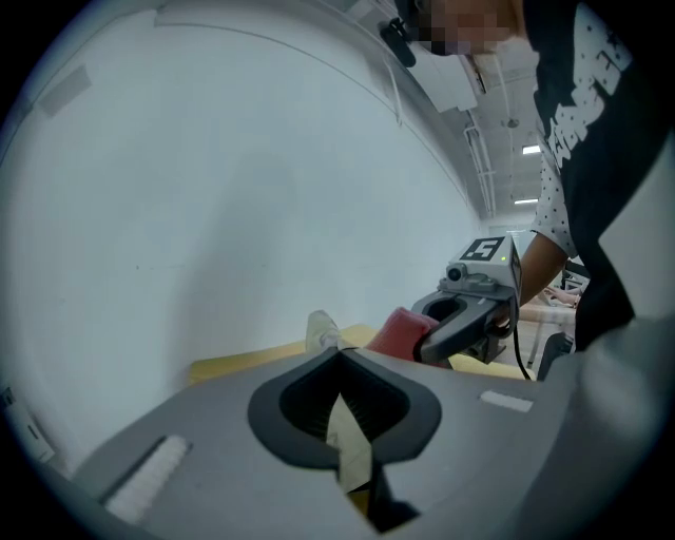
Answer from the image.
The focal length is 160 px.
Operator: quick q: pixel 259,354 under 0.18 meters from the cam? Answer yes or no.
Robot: No
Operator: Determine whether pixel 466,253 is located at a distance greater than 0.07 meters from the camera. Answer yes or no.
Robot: Yes
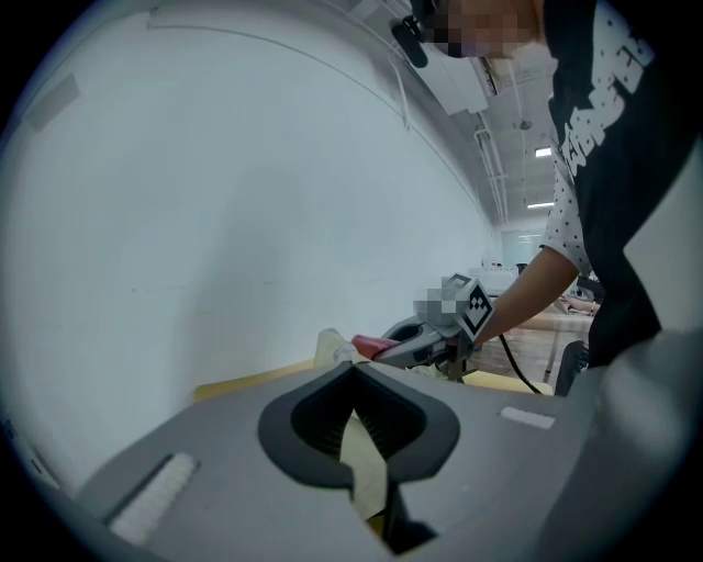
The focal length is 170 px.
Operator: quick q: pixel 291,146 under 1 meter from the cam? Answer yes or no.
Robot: Yes
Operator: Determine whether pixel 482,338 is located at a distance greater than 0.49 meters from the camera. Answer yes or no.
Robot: No
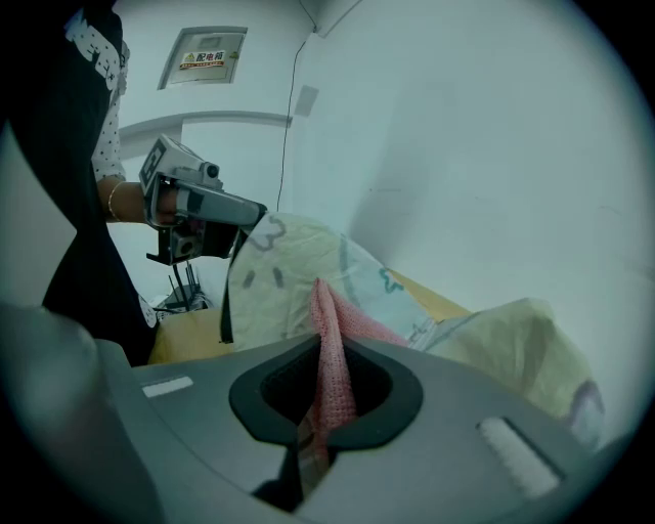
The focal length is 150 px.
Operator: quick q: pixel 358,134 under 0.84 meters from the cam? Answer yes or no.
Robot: Yes
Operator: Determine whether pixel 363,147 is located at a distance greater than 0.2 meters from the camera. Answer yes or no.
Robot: Yes
